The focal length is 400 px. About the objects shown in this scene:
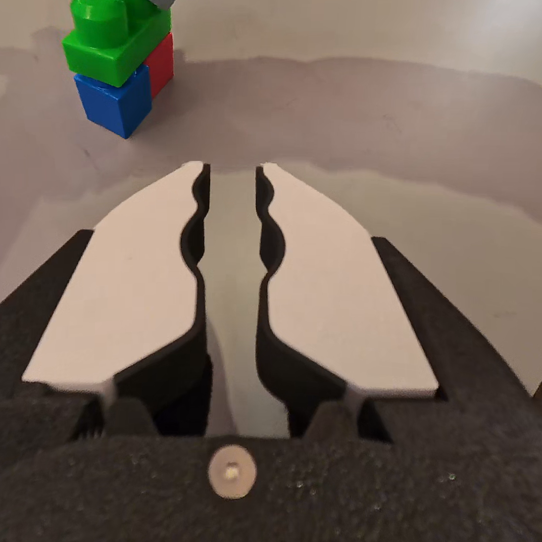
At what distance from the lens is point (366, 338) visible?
76 mm

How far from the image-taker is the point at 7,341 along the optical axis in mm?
68

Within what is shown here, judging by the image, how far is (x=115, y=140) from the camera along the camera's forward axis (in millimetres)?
236

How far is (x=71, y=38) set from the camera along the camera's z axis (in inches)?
7.06

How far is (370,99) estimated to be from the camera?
0.933ft

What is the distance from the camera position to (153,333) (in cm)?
7.2

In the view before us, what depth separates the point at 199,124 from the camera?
25.1 cm

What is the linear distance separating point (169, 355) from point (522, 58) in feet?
1.294

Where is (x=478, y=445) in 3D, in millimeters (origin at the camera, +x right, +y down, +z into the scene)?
(29, 23, 65)

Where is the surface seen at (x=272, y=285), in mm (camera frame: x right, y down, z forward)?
(0, 2, 83)

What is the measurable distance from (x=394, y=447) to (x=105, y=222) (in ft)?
0.241

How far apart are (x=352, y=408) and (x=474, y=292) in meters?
0.215

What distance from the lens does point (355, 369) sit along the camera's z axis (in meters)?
0.072

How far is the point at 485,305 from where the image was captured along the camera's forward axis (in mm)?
254

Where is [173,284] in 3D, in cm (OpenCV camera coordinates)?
(-2.0, 0.2, 8.1)
